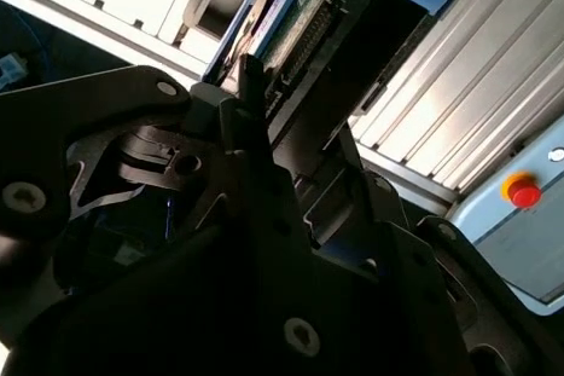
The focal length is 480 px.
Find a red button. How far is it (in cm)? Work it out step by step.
Position in the image: (524, 194)
Endpoints: (513, 203), (534, 183)
Span in the image = sqrt((534 - 513)**2 + (203 - 183)**2) = 29 px
Real span ~ 2.9 cm
Depth = focal length * real span / span in the image = 480 * 2.9 / 29 = 48.0 cm
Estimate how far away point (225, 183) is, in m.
0.097
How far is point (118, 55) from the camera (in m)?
0.465
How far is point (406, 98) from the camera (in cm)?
48.9
